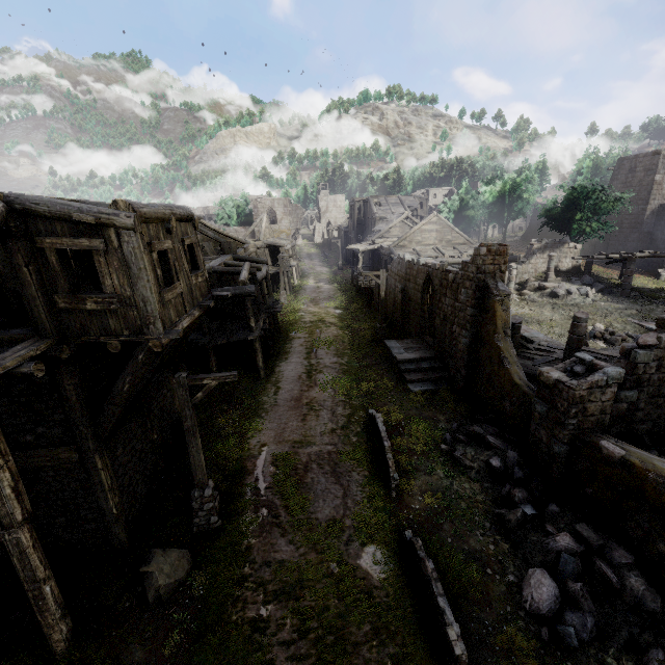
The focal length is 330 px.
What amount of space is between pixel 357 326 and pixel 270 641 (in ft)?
64.5

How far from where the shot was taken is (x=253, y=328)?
17141 millimetres

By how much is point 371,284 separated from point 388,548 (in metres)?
25.9

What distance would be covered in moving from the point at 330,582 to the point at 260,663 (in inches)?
81.6

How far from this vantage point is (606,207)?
92.6ft

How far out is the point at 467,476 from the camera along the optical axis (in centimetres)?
1128

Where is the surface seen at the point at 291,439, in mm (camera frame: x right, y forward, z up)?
(-1595, 12922, -4139)

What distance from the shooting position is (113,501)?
890 centimetres

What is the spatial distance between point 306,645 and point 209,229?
101ft

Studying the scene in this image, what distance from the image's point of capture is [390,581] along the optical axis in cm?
805

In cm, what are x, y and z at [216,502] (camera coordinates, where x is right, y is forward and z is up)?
(-346, 994, -508)

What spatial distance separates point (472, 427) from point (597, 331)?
13.3m

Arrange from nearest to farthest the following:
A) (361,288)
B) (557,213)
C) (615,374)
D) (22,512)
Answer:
(22,512) < (615,374) < (557,213) < (361,288)

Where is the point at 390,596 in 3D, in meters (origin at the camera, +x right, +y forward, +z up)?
(1.32, 7.62, -6.06)

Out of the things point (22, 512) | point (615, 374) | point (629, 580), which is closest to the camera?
point (22, 512)

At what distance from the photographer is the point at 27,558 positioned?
6453 mm

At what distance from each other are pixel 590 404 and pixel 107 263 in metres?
12.7

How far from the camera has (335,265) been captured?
194 ft

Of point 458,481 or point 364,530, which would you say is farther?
point 458,481

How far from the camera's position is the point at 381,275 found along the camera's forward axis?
2073cm

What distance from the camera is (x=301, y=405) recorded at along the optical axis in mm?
15008

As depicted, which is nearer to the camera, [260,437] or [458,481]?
[458,481]

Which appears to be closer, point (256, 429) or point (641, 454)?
point (641, 454)
